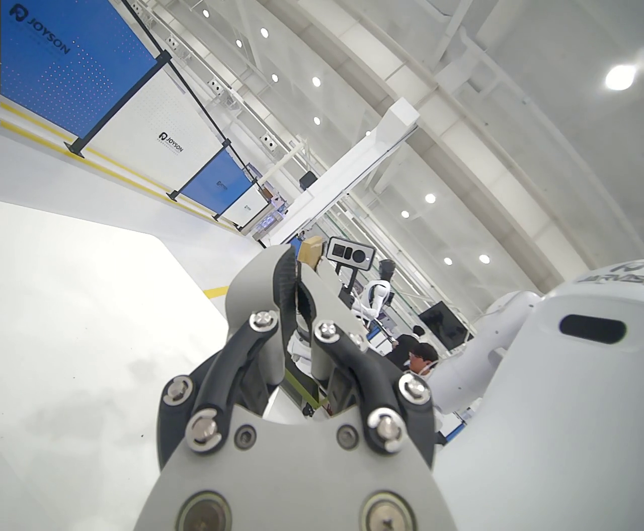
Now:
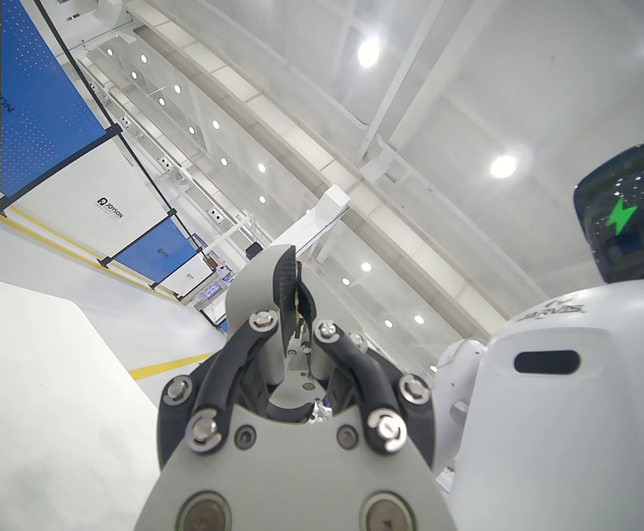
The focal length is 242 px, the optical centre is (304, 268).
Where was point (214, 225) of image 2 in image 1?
[267, 153]
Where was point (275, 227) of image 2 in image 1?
[330, 153]
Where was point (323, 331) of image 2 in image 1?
moved
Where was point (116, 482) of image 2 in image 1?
hidden
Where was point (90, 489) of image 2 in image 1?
hidden
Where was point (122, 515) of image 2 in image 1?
hidden
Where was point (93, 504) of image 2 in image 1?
hidden
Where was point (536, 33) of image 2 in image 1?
out of view
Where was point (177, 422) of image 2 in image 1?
on the gripper
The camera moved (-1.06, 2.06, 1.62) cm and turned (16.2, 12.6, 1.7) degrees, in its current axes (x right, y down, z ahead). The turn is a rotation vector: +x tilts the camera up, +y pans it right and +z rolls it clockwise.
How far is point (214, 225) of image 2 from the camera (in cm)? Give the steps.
Same point in image 1: (267, 153)
Lens distortion: small
Without the rotation = (267, 153) rotated by (-16.2, -12.6, -1.7) degrees = (213, 227)
Disparity in y = 227 - 225 = 2 px, too small to triangulate
Depth ≈ 706.7 cm
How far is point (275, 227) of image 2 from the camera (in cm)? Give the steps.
Same point in image 1: (330, 153)
Lens distortion: small
Without the rotation = (330, 153) rotated by (-16.2, -12.6, -1.7) degrees = (274, 229)
Disparity in y = 229 - 227 = 2 px, too small to triangulate
Depth ≈ 746.8 cm
